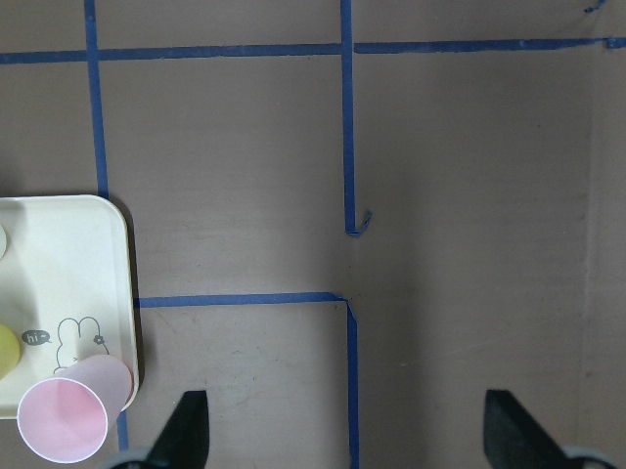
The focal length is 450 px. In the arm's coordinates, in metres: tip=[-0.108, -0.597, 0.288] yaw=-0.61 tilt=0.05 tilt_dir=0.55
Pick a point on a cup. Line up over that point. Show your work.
Cup: pixel (68, 412)
Spot straight below the gripper: (324, 275)
Error right in the image ~ -0.250 m
Error up in the image ~ -0.125 m
Image right, in the arm's axes = (cos(yaw), sin(yaw)) = (cos(-0.61), sin(-0.61)) = (0.820, -0.573)
Image up, in the arm's axes = (-sin(yaw), cos(yaw)) = (0.573, 0.820)
Move = error right * image right + error up * image up = -0.250 * (0.820, -0.573) + (-0.125) * (0.573, 0.820) = (-0.277, 0.041) m
Goal = tip + move = (-0.108, -0.597) + (-0.277, 0.041) = (-0.385, -0.556) m
Distance to move = sqrt((-0.277)**2 + 0.041**2) = 0.280 m
Already lined up (within 0.02 m)? 0.280 >= 0.02, so no
